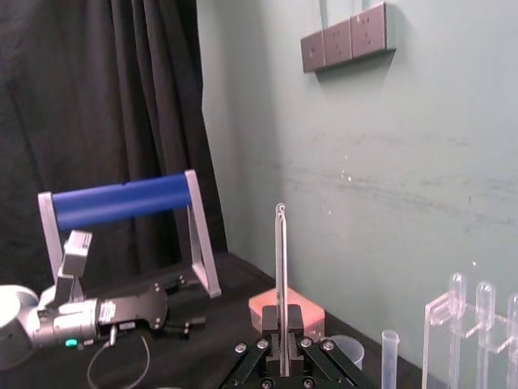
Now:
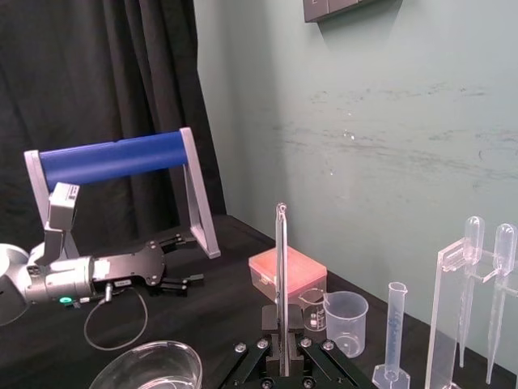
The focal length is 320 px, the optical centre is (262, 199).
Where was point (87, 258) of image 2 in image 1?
[94, 301]
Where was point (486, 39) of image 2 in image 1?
[469, 97]
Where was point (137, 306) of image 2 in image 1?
[140, 348]
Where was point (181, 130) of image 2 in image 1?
[186, 173]
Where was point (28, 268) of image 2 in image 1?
[38, 312]
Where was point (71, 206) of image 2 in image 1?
[84, 254]
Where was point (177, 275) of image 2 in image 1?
[179, 316]
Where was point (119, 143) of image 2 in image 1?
[127, 186]
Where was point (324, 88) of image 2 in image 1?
[322, 132]
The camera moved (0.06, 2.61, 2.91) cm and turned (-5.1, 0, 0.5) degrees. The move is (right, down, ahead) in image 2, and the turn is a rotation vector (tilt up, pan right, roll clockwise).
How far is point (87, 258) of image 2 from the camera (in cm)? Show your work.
Same point in image 1: (94, 301)
Lens distortion: small
Corrected for the turn = (94, 301) rotated by (5.1, 0, -0.5) degrees = (99, 272)
Shift in y = 272 − 258 = 14 px
Pixels from centre = 272 − 199 = 73 px
Depth = (focal length × move down − pixels from centre × move ahead) ÷ shift = (320 × 2.61 − 73 × 2.91) ÷ 14 = (835.2 − 212.43) ÷ 14 = 622.77 ÷ 14 = 44.5 cm
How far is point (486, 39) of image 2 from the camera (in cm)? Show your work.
Same point in image 1: (469, 97)
Lens distortion: small
Corrected for the turn = (469, 97) rotated by (5.1, 0, -0.5) degrees = (475, 63)
Shift in y = 63 − 39 = 24 px
Pixels from centre = 63 − 199 = -136 px
Depth = (focal length × move down − pixels from centre × move ahead) ÷ shift = (320 × 2.61 − (-136) × 2.91) ÷ 24 = (835.2 − (-395.76)) ÷ 24 = 1230.96 ÷ 24 = 51.3 cm
